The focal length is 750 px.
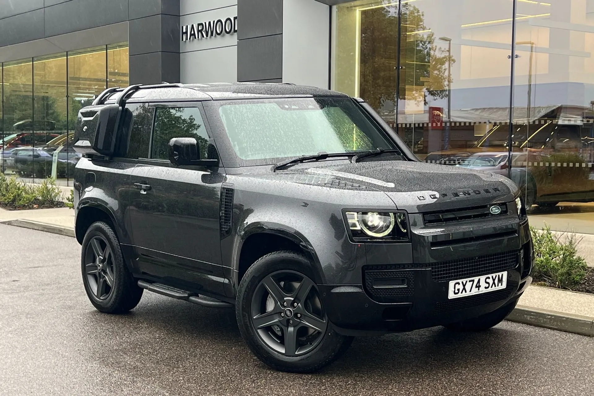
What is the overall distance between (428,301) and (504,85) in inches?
376

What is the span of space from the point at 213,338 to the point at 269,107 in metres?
1.91

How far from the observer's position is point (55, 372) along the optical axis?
5152 millimetres

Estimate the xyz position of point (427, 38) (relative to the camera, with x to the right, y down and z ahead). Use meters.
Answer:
(2.54, -3.10, 14.57)

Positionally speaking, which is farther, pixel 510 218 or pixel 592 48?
pixel 592 48

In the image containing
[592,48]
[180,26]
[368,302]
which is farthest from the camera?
[180,26]

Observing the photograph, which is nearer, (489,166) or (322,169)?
(322,169)

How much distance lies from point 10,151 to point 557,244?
24309 mm

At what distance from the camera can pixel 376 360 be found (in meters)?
5.37

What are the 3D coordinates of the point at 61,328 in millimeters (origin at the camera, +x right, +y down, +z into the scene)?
(-2034, 1122, 6457)

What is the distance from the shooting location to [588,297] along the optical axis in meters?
7.14

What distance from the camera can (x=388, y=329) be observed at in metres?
4.68

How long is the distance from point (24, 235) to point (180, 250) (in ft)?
27.8

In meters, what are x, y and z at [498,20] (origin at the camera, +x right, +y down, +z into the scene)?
(3.66, -3.23, 13.61)

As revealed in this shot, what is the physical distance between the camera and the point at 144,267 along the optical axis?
638 cm

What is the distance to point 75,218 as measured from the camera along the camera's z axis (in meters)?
7.32

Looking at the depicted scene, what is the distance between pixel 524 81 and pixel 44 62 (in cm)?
1878

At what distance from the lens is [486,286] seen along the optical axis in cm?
488

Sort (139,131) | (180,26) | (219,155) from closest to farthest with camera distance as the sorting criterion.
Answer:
1. (219,155)
2. (139,131)
3. (180,26)

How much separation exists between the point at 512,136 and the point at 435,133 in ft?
5.12

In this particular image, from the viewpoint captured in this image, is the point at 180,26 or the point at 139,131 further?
the point at 180,26

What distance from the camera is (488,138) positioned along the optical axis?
1348 centimetres

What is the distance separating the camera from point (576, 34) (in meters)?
12.9
